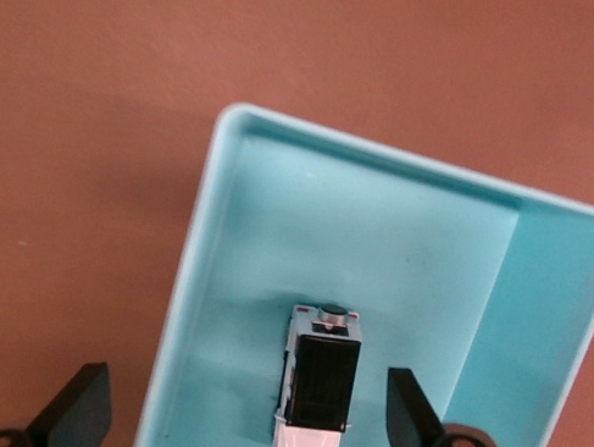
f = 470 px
please estimate depth for the surface at column 87, row 110
A: 24 in
B: 13 in
-> B
Work out how far the surface at column 125, row 437 is from the camera's viewpoint.
A: 15 in
B: 2 in
C: 7 in
D: 3 in
-> A
Looking at this photo, what's the depth of the surface at column 325, row 391?
A: 59 in
B: 13 in
C: 28 in
-> B
Please tell me the depth of the surface at column 509, row 214 as seen from the camera.
A: 15 in
B: 28 in
-> A
